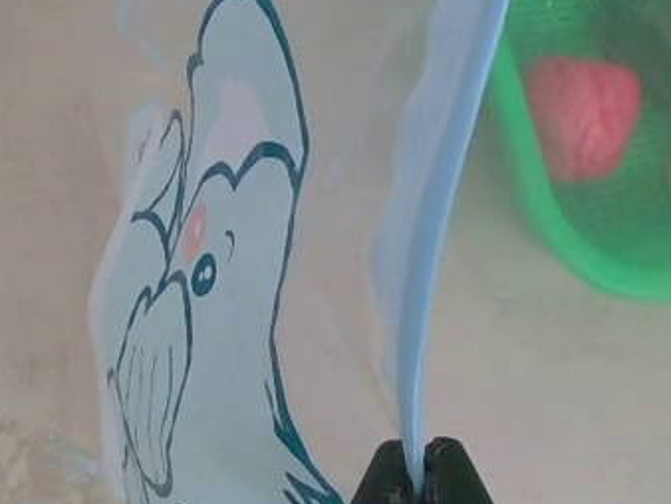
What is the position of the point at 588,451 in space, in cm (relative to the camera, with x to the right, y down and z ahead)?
(14.0, 11.0, 42.1)

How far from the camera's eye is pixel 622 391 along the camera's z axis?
42.9 centimetres

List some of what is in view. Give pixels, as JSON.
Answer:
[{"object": "zip-top bag", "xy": [276, 235]}]

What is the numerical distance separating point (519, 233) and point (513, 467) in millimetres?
128

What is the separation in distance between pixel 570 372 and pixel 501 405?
0.04 m

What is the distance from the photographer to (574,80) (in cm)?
38.5

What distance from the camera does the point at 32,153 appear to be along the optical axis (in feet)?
1.31

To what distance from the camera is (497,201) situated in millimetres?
434

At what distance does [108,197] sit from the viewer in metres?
0.40

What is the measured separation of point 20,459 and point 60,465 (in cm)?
1.8

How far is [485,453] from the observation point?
41.3 centimetres

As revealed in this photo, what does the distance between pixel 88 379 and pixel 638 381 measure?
0.29 meters

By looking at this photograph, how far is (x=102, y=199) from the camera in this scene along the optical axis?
0.40 m

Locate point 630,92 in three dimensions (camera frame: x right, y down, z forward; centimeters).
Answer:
(15.4, -8.3, 38.8)

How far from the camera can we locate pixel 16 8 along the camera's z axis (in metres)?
0.41
